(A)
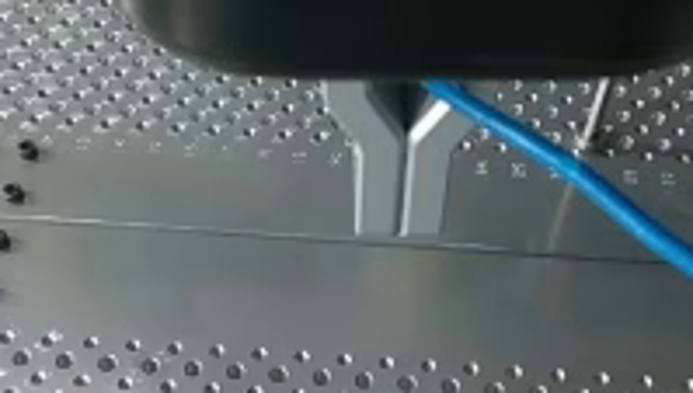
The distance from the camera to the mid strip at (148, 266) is 52.9 cm.
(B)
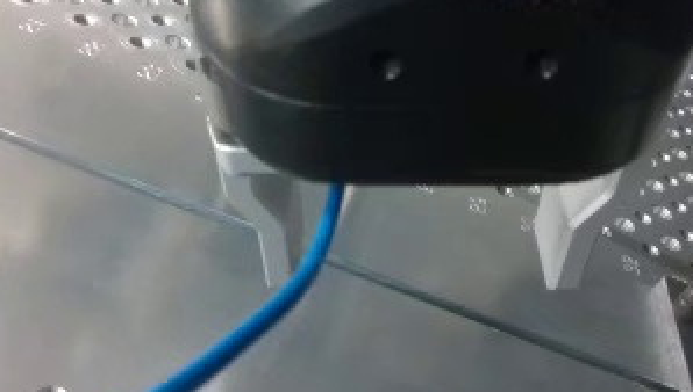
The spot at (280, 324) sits 17.8 cm from the camera.
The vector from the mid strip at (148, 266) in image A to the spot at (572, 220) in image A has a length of 22.1 cm.
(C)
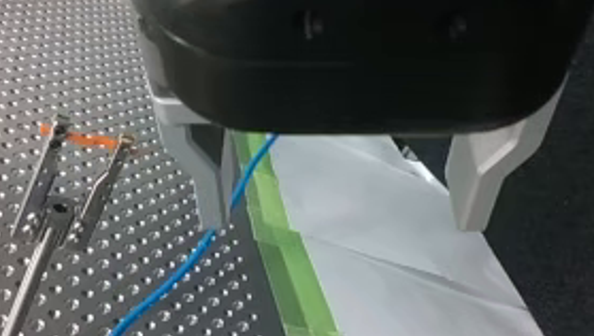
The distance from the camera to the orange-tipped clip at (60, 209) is 28.2 cm.
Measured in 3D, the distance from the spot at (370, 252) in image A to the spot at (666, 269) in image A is 15.0 cm.
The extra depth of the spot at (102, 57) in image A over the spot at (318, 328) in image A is 10.9 cm.
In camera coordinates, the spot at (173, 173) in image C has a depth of 57.1 cm.
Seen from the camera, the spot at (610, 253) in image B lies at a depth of 25.1 cm.
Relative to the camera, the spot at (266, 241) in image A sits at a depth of 54.1 cm.
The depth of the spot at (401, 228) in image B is 22.3 cm.
